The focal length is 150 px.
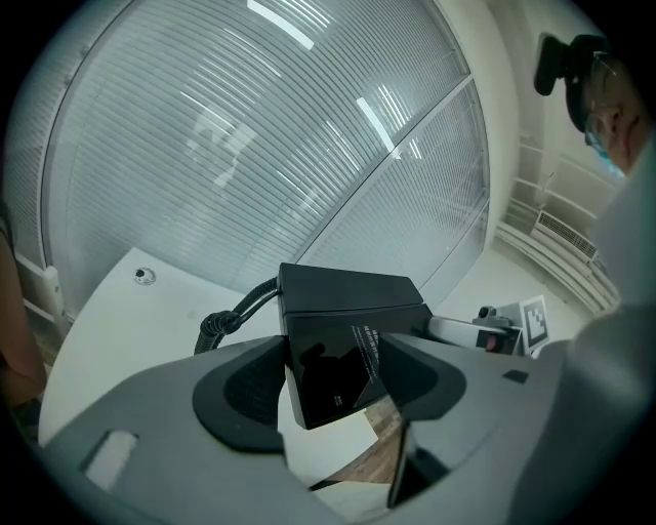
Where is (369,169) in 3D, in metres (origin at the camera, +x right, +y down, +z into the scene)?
(0.146, -0.334, 0.502)

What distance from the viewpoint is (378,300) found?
12.9cm

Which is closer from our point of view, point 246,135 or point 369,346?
point 369,346

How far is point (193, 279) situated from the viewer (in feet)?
1.32

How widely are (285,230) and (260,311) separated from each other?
0.32 metres

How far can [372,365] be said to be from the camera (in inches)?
4.02

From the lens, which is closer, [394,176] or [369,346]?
[369,346]

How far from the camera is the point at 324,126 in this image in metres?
0.37

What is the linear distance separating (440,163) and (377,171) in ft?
1.41

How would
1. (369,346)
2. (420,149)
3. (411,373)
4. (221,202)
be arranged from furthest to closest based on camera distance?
(420,149) > (221,202) > (369,346) > (411,373)

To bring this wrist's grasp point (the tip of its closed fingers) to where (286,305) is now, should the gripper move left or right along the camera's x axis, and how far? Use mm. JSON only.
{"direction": "left", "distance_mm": 39}

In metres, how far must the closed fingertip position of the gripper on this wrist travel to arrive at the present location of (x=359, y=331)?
0.01

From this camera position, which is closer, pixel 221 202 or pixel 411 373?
pixel 411 373

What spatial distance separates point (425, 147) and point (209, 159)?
811 mm

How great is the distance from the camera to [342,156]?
44.5cm

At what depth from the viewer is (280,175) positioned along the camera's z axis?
412 mm

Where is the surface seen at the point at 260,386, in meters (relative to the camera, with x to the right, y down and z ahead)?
(-0.038, 0.069, 0.068)

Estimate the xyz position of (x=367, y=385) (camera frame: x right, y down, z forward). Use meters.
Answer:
(0.029, 0.092, 0.095)

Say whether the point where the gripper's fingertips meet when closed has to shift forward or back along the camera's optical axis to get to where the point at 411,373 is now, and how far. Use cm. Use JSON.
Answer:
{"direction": "back", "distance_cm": 4.5}

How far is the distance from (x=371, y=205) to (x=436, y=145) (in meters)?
0.46

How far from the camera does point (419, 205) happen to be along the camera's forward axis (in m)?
0.70

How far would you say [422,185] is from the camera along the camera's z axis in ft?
2.09

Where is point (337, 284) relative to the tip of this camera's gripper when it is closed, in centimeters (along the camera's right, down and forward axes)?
(-0.1, -3.4, 1.7)

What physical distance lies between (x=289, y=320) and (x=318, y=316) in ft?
0.07

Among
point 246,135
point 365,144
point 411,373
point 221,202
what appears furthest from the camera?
point 365,144

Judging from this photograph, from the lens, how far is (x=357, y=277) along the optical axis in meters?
0.14

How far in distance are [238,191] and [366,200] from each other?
0.45 meters
